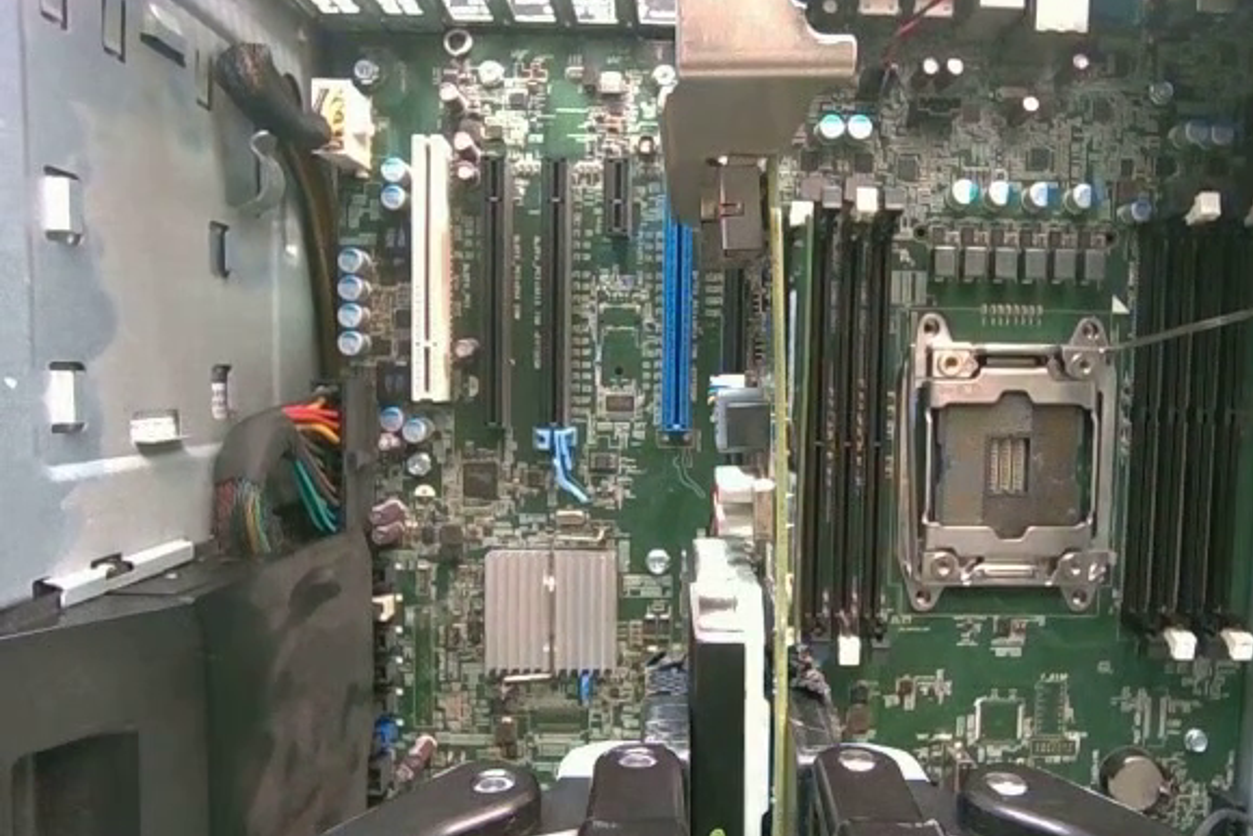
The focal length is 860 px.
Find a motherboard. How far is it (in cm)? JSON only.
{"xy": [1018, 174], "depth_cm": 29.2}
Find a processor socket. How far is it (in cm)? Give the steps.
Position in the image: (1007, 434)
Endpoints: (1003, 587), (1007, 344)
Span in the image = sqrt((1007 - 1003)**2 + (587 - 344)**2) = 243 px
Actual span ~ 8.4 cm
Distance = focal length * actual span / span in the image = 860 * 8.4 / 243 = 29.7 cm
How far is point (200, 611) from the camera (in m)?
0.179
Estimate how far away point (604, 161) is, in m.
0.280
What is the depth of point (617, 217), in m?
0.281
